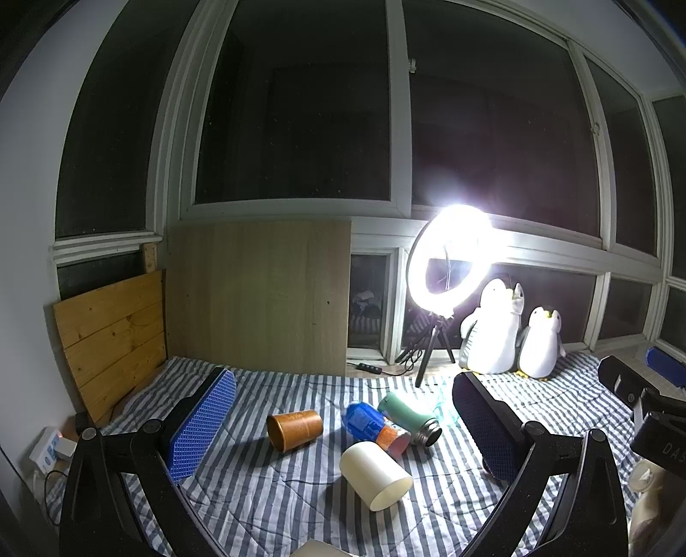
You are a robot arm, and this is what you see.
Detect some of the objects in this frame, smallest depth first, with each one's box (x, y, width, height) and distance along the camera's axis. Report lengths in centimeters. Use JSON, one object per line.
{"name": "white cup", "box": [339, 442, 74, 70], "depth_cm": 28.6}
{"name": "brown cup", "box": [266, 410, 57, 42], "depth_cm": 39.1}
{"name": "blue plastic bottle", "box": [342, 401, 43, 41], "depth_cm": 43.4}
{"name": "green bottle", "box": [377, 391, 65, 56], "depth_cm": 45.5}
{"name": "penguin plush toy", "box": [517, 307, 49, 72], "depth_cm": 59.8}
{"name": "ring light", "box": [407, 205, 88, 113], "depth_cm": 66.3}
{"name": "penguin plush toy", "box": [460, 279, 64, 95], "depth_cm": 67.8}
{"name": "wooden board", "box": [165, 221, 185, 154], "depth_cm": 68.3}

